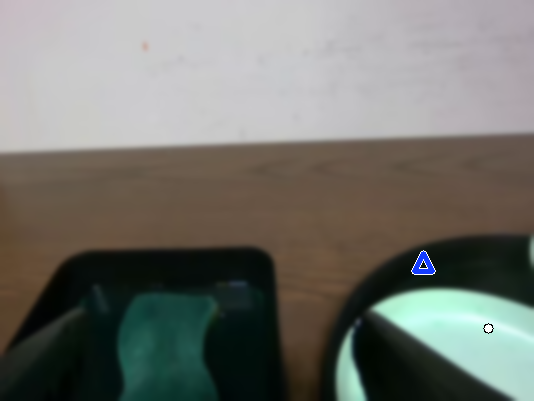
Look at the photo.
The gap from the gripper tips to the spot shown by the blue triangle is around twenty-nine centimetres.
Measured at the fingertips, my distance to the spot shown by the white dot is twenty-seven centimetres.
